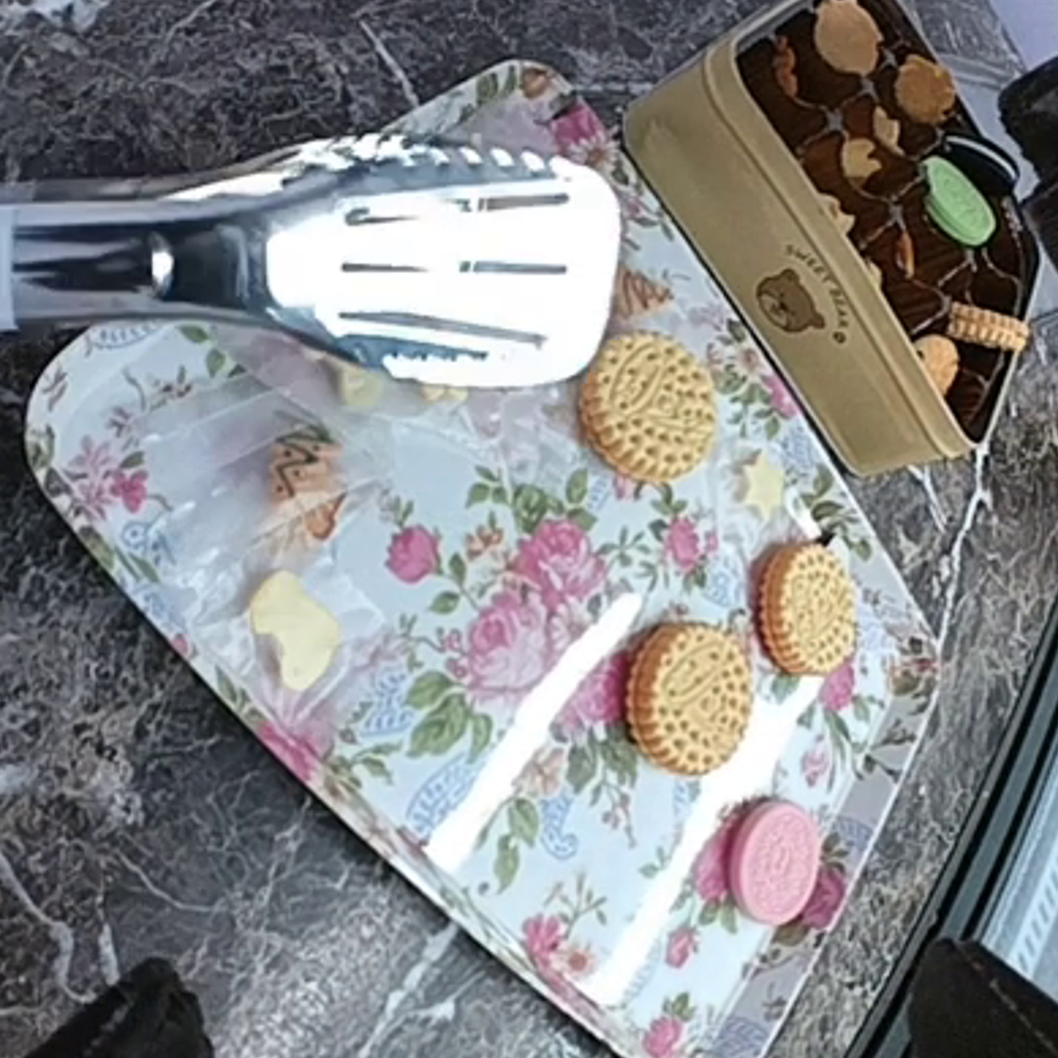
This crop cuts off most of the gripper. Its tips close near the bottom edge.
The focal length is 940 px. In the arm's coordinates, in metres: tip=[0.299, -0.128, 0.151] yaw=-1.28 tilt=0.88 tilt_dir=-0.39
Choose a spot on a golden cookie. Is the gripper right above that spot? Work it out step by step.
Golden cookie: at (648, 403)
Spot straight below the gripper: (209, 857)
Gap right in the image ≈ 0.123 m
Gap up in the image ≈ 0.129 m
Image right, in the arm's axes = (cos(yaw), sin(yaw)) = (cos(-1.28), sin(-1.28)) = (0.287, -0.958)
Image up, in the arm's axes = (-sin(yaw), cos(yaw)) = (0.958, 0.287)
Move = gap right × image right + gap up × image up = 0.123 × (0.287, -0.958) + 0.129 × (0.958, 0.287) = (0.159, -0.081) m
New position = tip + move = (0.299, -0.128) + (0.159, -0.081) = (0.458, -0.209) m
Distance to move = √(0.159² + (-0.081)²) = 0.178 m
Lined up (within 0.02 m)? 0.178 ≥ 0.02, so no
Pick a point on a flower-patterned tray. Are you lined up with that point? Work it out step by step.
Flower-patterned tray: at (485, 569)
Spot straight below the gripper: (209, 857)
Gap right in the image ≈ 0.074 m
Gap up in the image ≈ 0.076 m
Image right, in the arm's axes = (cos(yaw), sin(yaw)) = (cos(-1.28), sin(-1.28)) = (0.287, -0.958)
Image up, in the arm's axes = (-sin(yaw), cos(yaw)) = (0.958, 0.287)
Move = gap right × image right + gap up × image up = 0.074 × (0.287, -0.958) + 0.076 × (0.958, 0.287) = (0.094, -0.049) m
New position = tip + move = (0.299, -0.128) + (0.094, -0.049) = (0.393, -0.177) m
Distance to move = √(0.094² + (-0.049)²) = 0.106 m
Lined up (within 0.02 m)? 0.106 ≥ 0.02, so no
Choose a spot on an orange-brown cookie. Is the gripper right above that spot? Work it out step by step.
Orange-brown cookie: at (803, 583)
Spot straight below the gripper: (209, 857)
Gap right in the image ≈ 0.199 m
Gap up in the image ≈ 0.080 m
Image right, in the arm's axes = (cos(yaw), sin(yaw)) = (cos(-1.28), sin(-1.28)) = (0.287, -0.958)
Image up, in the arm's axes = (-sin(yaw), cos(yaw)) = (0.958, 0.287)
Move = gap right × image right + gap up × image up = 0.199 × (0.287, -0.958) + 0.080 × (0.958, 0.287) = (0.134, -0.168) m
New position = tip + move = (0.299, -0.128) + (0.134, -0.168) = (0.433, -0.296) m
Distance to move = √(0.134² + (-0.168)²) = 0.215 m
Lined up (within 0.02 m)? 0.215 ≥ 0.02, so no
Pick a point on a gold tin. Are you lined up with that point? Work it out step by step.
Gold tin: at (703, 140)
Spot straight below the gripper: (209, 857)
Gap right in the image ≈ 0.140 m
Gap up in the image ≈ 0.225 m
Image right, in the arm's axes = (cos(yaw), sin(yaw)) = (cos(-1.28), sin(-1.28)) = (0.287, -0.958)
Image up, in the arm's axes = (-sin(yaw), cos(yaw)) = (0.958, 0.287)
Move = gap right × image right + gap up × image up = 0.140 × (0.287, -0.958) + 0.225 × (0.958, 0.287) = (0.256, -0.070) m
New position = tip + move = (0.299, -0.128) + (0.256, -0.070) = (0.555, -0.198) m
Distance to move = √(0.256² + (-0.070)²) = 0.265 m
Lined up (within 0.02 m)? 0.265 ≥ 0.02, so no
